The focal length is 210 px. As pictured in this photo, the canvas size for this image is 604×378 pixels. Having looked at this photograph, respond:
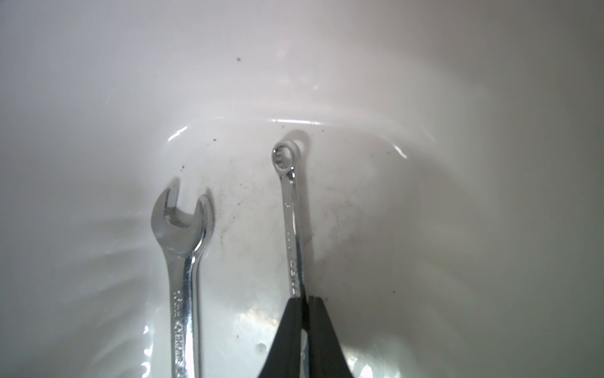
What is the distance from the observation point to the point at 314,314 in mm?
83

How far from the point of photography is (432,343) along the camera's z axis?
0.295 feet

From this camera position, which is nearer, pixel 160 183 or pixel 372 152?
pixel 372 152

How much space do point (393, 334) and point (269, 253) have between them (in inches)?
2.55

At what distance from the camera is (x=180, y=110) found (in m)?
0.11

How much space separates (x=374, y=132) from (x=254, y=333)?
10.5 cm

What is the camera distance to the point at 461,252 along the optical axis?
0.285ft

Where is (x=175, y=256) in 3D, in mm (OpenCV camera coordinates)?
(-64, 33, 108)

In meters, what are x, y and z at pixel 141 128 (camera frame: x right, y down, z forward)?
(-0.082, -0.029, 0.109)

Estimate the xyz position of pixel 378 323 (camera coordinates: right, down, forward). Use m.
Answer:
(0.035, 0.056, 0.095)

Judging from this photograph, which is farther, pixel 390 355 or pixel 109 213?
pixel 109 213

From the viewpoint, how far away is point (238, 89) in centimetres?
10.0

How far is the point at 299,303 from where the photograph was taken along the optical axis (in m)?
0.09

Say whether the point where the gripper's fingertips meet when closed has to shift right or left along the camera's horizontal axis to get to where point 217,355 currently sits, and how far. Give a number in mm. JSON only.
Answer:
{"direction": "left", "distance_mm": 43}

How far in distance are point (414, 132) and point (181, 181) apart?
111mm

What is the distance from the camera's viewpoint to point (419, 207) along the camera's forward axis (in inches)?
3.49

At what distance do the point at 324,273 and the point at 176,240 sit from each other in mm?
76

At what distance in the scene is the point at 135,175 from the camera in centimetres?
11.2

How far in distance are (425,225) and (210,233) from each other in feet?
0.33

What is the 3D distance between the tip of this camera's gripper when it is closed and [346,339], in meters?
0.03

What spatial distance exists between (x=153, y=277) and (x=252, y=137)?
3.48 inches

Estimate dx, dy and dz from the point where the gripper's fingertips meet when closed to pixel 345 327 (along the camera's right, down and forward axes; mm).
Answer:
(20, 9, 2)

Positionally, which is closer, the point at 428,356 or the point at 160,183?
the point at 428,356

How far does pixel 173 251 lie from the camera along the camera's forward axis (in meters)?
0.11

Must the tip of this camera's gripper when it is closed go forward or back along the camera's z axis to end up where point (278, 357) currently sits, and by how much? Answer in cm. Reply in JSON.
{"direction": "back", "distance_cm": 3.3}
